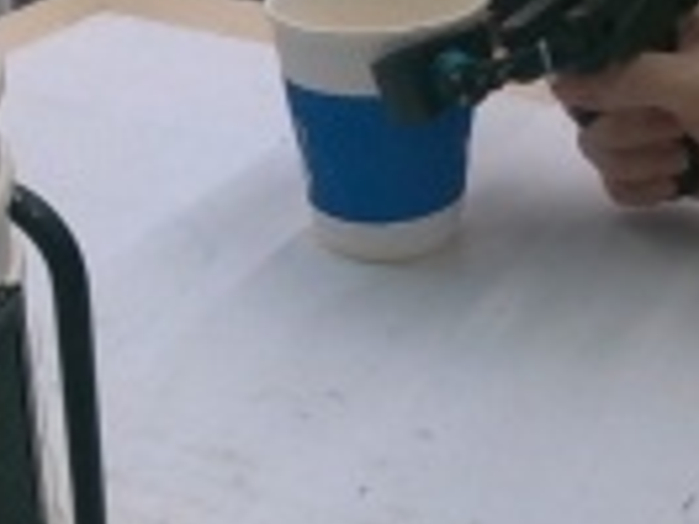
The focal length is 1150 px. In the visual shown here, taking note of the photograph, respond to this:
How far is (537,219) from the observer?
18.66 inches

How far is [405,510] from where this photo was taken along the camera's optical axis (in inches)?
12.55

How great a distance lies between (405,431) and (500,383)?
0.041m

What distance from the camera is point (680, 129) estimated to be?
1.421 ft

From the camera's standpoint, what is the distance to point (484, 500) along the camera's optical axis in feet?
1.059

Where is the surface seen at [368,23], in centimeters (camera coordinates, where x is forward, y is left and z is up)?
(43.5, -0.7, 8.8)

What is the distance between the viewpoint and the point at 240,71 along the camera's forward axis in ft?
1.989

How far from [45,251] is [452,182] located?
0.250 m

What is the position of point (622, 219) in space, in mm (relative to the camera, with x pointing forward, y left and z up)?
(477, -113, 17)

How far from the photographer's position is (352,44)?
1.277ft

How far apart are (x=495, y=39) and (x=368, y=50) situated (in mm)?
43

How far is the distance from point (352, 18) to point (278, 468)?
0.607 feet

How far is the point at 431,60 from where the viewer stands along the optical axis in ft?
1.264

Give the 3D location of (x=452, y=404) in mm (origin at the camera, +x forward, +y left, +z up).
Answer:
(362, -33, -45)

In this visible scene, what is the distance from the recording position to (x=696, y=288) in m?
0.431

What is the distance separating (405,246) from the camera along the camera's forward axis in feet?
1.427
